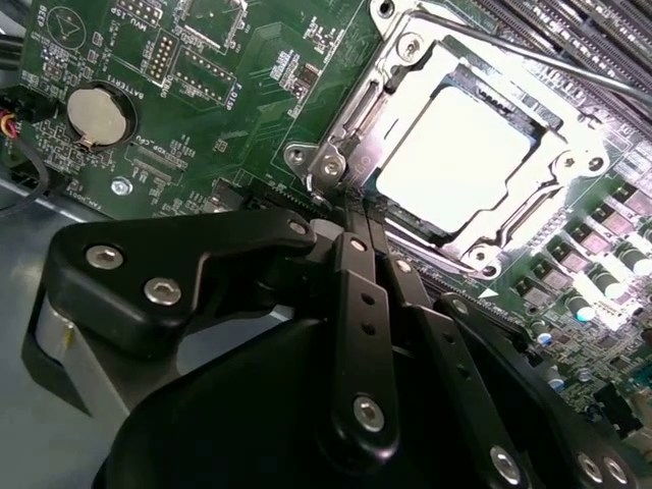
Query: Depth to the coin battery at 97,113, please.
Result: Maybe 14 cm.
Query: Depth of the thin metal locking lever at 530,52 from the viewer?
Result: It's about 13 cm away.
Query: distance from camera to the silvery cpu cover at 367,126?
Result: About 14 cm from the camera.
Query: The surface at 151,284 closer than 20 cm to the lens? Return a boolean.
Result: True
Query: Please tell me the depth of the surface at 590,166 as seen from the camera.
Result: Maybe 15 cm.
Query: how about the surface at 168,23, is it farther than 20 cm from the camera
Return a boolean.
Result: False
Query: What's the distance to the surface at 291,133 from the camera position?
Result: Estimated at 14 cm.
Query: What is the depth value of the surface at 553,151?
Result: The depth is 14 cm.
